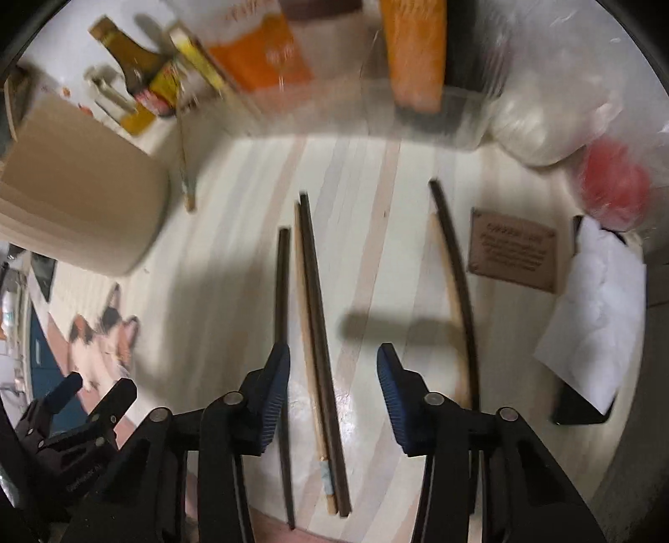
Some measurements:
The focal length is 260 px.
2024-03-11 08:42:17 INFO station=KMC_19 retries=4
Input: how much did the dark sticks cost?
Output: can't tell from a photo
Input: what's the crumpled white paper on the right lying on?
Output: it's lying on top of a flat black object on the table.
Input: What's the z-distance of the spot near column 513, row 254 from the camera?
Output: 6.0 in
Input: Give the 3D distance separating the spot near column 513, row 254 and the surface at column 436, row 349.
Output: 3.5 in
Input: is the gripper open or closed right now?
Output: the gripper is open, with a gap between its two fingers.
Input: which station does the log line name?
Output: KMC_19
